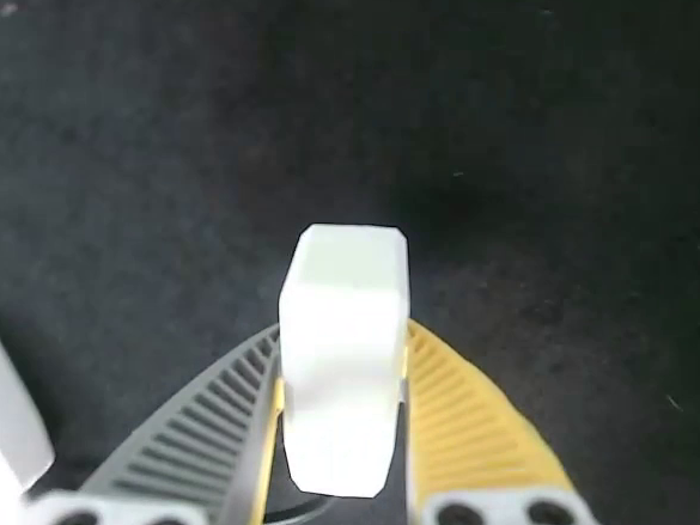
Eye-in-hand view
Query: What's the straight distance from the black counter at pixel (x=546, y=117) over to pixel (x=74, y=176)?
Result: ~11.5 centimeters
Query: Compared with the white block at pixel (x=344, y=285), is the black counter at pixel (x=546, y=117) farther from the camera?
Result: Yes
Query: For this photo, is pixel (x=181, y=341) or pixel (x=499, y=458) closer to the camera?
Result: Pixel (x=499, y=458)
